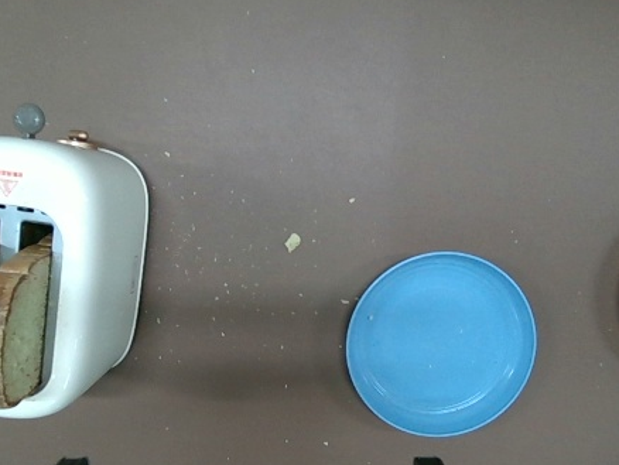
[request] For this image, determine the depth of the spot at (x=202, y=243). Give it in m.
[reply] 0.574m
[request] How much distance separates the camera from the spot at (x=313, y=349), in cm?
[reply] 58.8cm
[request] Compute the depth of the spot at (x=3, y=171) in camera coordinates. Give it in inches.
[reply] 15.8in
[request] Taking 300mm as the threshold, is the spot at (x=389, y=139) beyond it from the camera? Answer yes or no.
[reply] Yes
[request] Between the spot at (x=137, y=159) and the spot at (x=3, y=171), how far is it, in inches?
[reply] 6.8in
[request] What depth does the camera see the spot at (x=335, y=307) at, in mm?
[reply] 585mm
